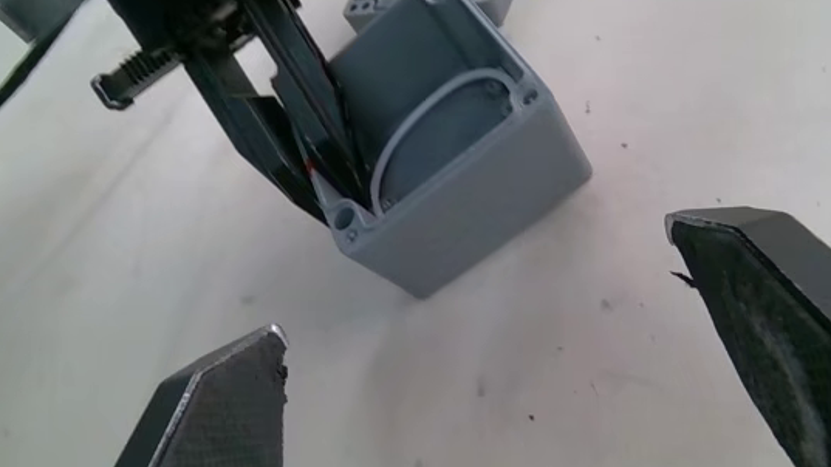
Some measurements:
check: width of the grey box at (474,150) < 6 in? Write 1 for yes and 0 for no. 1
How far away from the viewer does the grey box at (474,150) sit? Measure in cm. 16.2 cm.
